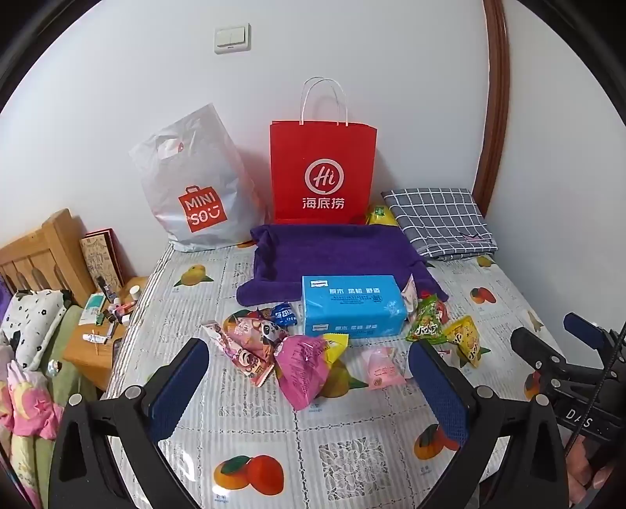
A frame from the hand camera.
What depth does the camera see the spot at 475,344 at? Close to 30.7 cm.
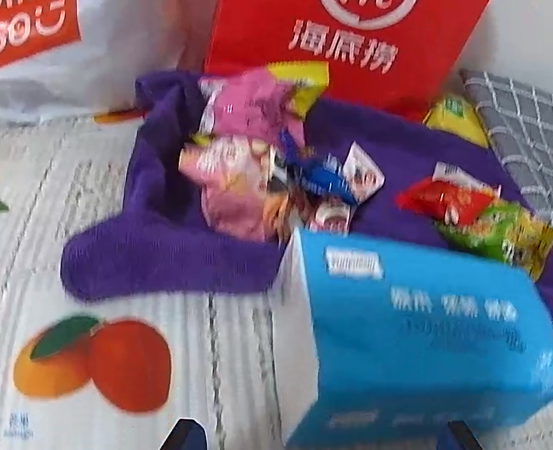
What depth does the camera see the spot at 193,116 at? Close to 33.4 cm.
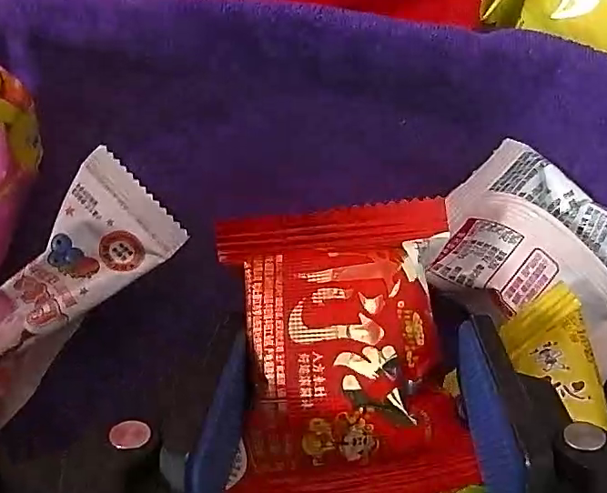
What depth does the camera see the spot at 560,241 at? Close to 15.0 cm.
